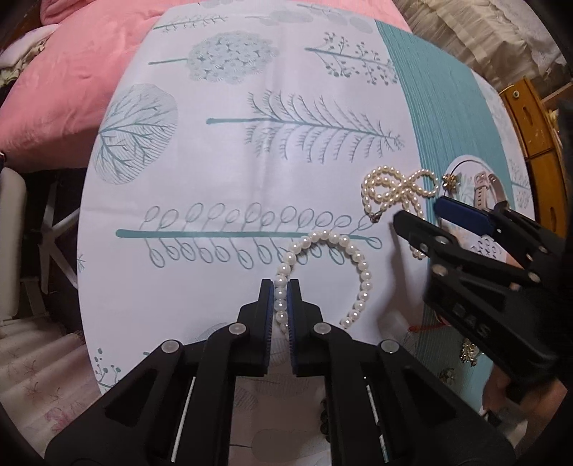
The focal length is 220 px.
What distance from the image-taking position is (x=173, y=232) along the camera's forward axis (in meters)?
0.12

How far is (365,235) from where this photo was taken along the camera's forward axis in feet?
0.42

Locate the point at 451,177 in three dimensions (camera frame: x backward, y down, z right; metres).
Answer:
(-0.143, -0.041, 0.145)

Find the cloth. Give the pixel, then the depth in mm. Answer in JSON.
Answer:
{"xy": [233, 172], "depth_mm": 124}

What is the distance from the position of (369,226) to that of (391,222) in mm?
17

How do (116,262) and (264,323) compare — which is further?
(116,262)

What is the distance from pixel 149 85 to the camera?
126 millimetres

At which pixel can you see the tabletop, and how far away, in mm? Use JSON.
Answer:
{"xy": [215, 172], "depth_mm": 123}

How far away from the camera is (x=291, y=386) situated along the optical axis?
11.2cm

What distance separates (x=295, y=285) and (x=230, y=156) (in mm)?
82

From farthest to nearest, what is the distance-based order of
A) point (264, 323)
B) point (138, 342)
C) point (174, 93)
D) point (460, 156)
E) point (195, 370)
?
1. point (460, 156)
2. point (174, 93)
3. point (138, 342)
4. point (264, 323)
5. point (195, 370)

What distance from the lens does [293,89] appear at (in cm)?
13.6

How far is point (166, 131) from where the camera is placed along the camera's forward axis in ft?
0.40

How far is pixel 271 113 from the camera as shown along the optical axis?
0.432ft

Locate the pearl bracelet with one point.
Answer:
[358,258]

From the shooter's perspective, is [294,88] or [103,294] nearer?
[103,294]

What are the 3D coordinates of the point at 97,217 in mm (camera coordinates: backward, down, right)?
(-110, -6, -123)

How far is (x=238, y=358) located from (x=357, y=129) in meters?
0.15

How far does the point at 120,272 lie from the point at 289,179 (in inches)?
4.72

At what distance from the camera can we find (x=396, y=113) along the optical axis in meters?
0.14
